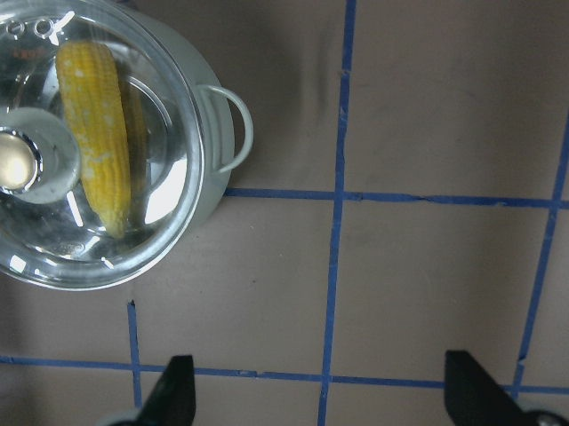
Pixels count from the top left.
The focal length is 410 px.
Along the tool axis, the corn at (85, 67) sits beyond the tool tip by 205 mm.
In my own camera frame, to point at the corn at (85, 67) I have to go up.
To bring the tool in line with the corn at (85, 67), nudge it left.
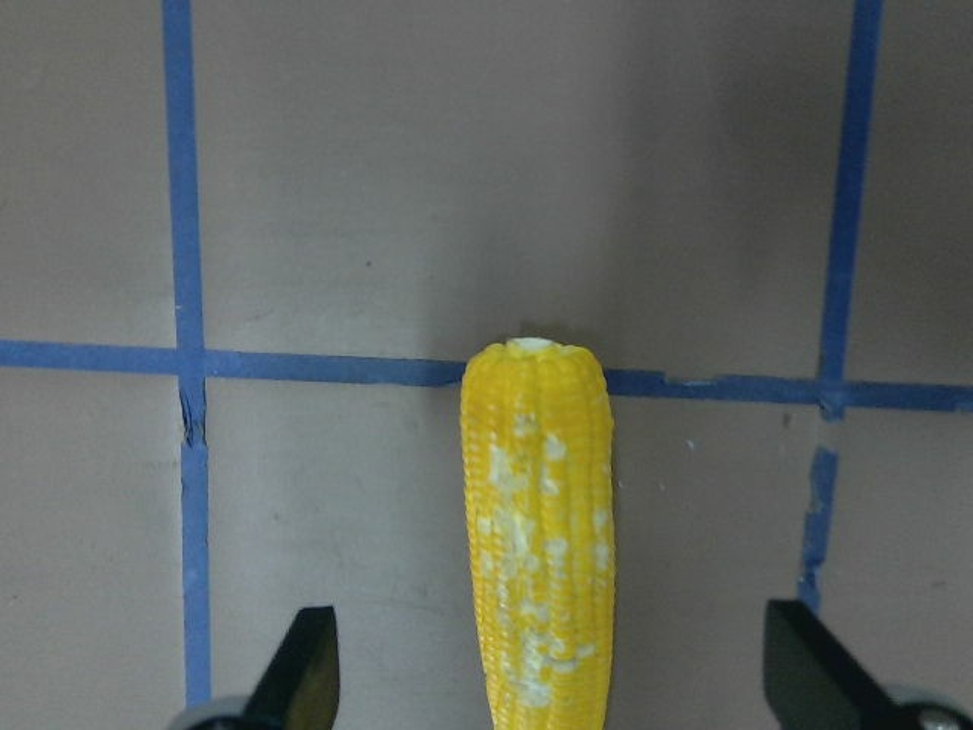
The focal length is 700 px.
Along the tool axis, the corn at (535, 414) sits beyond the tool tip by 60 mm.
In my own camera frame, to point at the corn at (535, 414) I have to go up.
